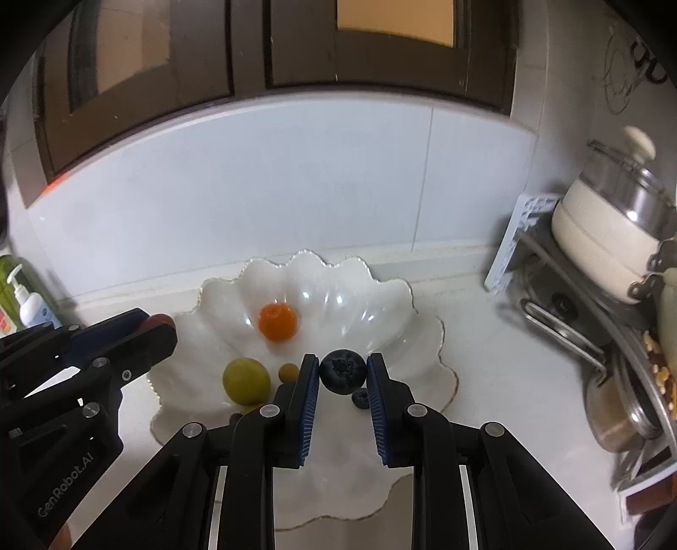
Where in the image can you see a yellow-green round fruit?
(246, 380)

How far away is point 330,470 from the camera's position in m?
0.19

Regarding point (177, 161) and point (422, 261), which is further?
point (422, 261)

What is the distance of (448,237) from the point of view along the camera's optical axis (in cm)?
35.6

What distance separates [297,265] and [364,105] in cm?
20.0

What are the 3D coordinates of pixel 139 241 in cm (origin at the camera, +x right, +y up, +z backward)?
(-26.1, 6.4, -25.8)

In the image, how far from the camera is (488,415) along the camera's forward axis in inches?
9.09

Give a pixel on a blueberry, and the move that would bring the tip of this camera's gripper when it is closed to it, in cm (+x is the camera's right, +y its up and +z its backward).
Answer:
(343, 371), offset (-0.1, 0.0, 1.4)

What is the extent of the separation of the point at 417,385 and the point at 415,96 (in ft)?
1.11

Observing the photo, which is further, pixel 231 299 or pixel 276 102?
pixel 231 299

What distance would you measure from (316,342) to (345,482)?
0.538 ft

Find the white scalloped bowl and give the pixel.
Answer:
(381, 305)

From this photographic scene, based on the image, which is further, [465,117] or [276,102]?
[465,117]

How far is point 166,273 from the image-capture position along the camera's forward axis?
30.2 cm

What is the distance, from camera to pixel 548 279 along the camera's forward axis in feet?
1.13

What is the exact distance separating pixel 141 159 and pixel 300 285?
24.6 cm

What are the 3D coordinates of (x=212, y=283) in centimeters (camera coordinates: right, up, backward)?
(-15.1, 0.9, -27.7)

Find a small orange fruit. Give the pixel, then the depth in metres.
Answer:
(277,322), 0.284 metres

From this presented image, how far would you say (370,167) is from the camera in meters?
0.27

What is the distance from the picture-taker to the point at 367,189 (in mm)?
285

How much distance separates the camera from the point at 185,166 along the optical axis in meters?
0.22
